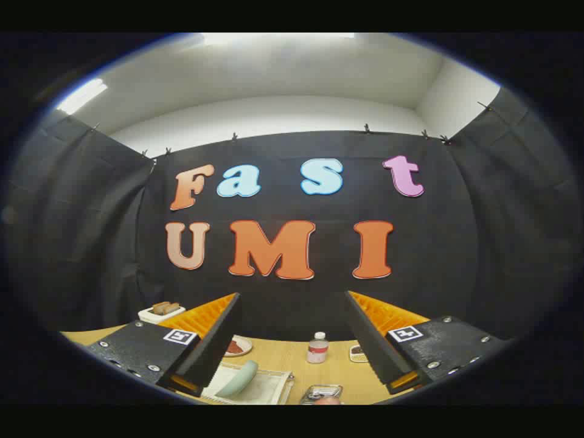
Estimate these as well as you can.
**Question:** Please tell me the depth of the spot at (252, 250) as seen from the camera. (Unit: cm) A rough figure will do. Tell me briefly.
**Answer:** The spot at (252, 250) appears at a camera distance of 79 centimetres.

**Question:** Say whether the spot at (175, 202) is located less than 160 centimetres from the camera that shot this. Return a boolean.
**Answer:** true

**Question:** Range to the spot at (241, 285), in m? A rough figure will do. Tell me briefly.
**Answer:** The distance between the lens and the spot at (241, 285) is 0.76 metres.

